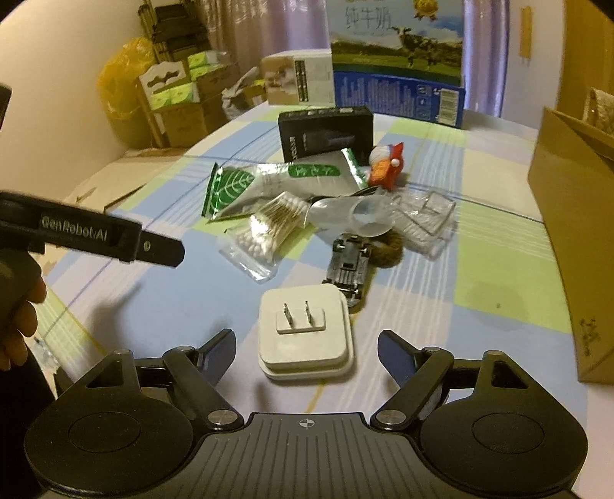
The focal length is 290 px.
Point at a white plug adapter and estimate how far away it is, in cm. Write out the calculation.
Pixel: (303, 323)
Endpoints: (301, 286), (307, 378)
Apparent size = sqrt((307 - 301)**2 + (378 - 286)**2) = 92 px
True size ~ 6.3 cm
Distance = focal length * true size / apparent size = 290 * 6.3 / 92 = 19.9 cm
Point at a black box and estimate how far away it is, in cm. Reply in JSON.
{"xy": [307, 132], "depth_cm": 35.5}
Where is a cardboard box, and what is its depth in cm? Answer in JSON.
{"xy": [297, 76], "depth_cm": 56.6}
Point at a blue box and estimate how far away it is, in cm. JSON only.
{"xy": [397, 96], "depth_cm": 49.6}
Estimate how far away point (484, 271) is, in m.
0.24
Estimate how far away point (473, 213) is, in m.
0.30
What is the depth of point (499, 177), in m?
0.35
